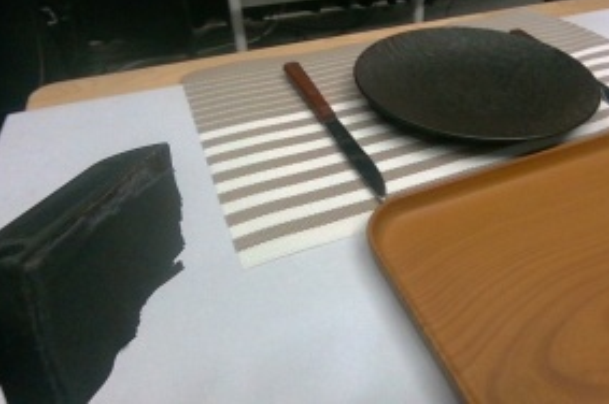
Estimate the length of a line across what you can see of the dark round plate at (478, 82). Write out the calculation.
Physical size: about 20.4 cm
Edge pixels: (353, 75), (602, 95)
Size in the image = sqrt((602 - 353)^2 + (95 - 75)^2) = 250 px
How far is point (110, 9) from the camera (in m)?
1.696
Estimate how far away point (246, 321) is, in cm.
23.4
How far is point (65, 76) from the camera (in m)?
1.384
